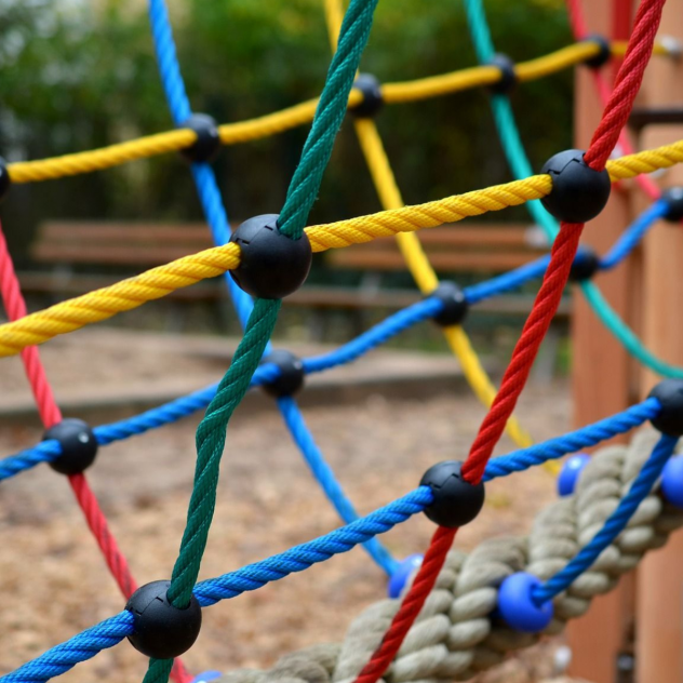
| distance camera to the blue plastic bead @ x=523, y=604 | 122.9 cm. |
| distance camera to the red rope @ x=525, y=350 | 107.2 cm. |
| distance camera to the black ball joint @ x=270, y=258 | 94.5 cm. |
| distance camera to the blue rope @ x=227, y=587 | 103.2 cm. |
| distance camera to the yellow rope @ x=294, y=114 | 174.3 cm. |
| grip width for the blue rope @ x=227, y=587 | 1.8 cm. |
